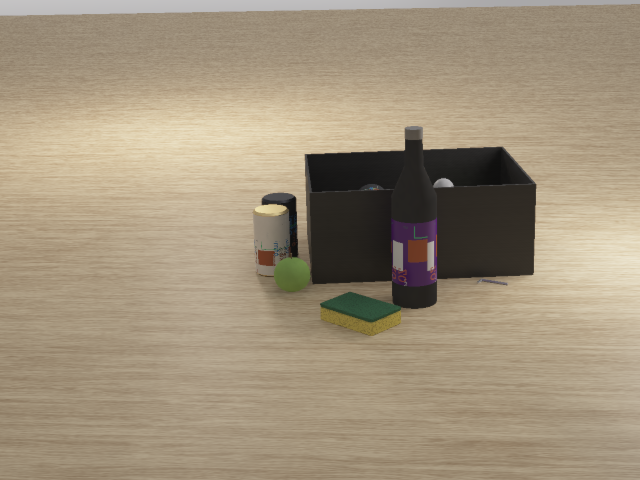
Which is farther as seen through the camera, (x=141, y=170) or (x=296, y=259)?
(x=141, y=170)

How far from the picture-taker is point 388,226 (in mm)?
2000

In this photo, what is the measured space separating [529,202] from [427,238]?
244 mm

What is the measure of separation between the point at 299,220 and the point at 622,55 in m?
2.517

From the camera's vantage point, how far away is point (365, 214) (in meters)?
1.992

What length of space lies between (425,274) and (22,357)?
2.171 feet

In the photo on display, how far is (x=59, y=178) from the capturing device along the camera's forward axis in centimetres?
282.9

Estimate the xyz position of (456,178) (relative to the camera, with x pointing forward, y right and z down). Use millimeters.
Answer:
(2286, 276, -125)

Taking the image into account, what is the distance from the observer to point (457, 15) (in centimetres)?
597.7

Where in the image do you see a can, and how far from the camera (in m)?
(270, 237), 2.042 m

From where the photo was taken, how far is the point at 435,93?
3807mm

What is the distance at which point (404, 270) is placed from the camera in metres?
1.880

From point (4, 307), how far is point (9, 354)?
21.9cm

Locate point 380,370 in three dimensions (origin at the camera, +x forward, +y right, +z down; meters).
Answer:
(1.661, 0.089, 0.192)

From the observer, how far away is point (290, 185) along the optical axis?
269.8 cm

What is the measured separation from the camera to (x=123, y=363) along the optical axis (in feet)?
5.618

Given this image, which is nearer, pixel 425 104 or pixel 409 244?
pixel 409 244

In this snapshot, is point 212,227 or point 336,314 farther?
point 212,227
